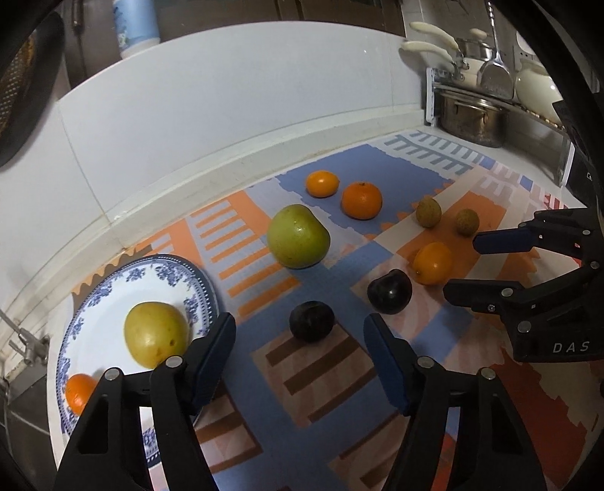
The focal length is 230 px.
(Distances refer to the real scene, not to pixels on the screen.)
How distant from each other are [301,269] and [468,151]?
41.4 centimetres

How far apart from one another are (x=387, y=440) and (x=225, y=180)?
33.7cm

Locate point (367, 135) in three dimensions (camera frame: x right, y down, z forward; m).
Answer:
(0.135, -0.241, 0.402)

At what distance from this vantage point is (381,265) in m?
0.180

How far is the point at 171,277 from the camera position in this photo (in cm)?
19.4

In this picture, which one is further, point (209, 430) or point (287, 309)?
point (287, 309)

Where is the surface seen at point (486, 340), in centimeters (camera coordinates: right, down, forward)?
(13.0, 5.8, 11.4)

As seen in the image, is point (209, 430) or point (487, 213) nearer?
point (209, 430)

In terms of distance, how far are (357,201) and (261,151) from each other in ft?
0.598

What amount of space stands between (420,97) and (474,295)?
0.597m

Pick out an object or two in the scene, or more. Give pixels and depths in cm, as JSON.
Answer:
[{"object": "yellow pear-like fruit", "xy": [156, 334], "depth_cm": 11.7}]

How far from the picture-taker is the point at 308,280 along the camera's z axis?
0.181 m

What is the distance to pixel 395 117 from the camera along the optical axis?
41.5 cm

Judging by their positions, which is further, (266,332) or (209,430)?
(266,332)

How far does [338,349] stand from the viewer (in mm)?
137

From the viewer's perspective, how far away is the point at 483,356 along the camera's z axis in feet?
0.352

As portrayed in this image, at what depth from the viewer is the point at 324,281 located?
0.178m

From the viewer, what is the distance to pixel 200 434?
0.338 feet
